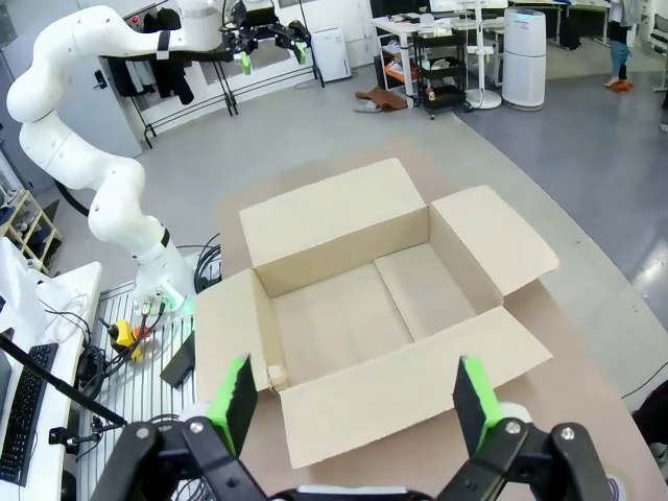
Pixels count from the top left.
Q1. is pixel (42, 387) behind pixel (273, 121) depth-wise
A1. no

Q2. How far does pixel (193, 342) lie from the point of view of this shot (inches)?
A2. 33.7 inches

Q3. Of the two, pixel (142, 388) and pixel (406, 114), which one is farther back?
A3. pixel (406, 114)

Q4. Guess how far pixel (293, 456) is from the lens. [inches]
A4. 16.3 inches

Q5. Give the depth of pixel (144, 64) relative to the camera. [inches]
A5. 122.8 inches

